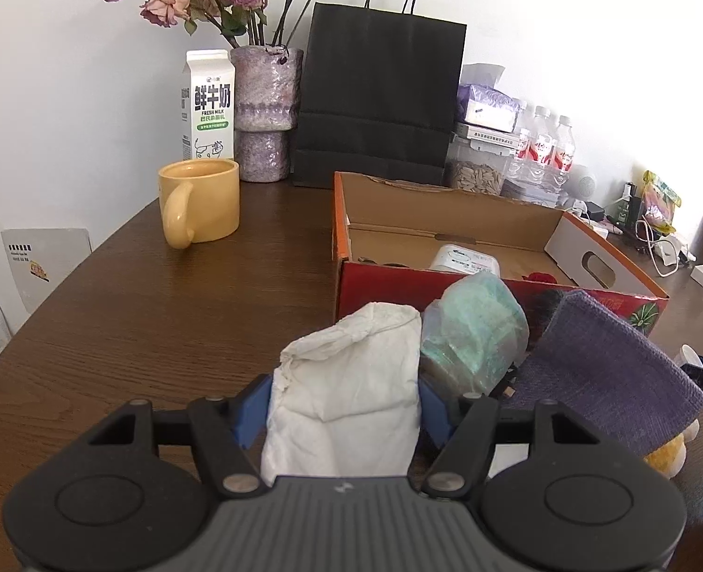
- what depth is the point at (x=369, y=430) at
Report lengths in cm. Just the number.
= 12
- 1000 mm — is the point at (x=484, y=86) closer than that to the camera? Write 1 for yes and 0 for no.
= 1
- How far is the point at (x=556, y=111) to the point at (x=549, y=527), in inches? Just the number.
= 32
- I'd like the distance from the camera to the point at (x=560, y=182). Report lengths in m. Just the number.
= 0.64
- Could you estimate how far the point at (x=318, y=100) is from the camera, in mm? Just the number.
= 511
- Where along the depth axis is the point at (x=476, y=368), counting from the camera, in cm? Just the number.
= 14
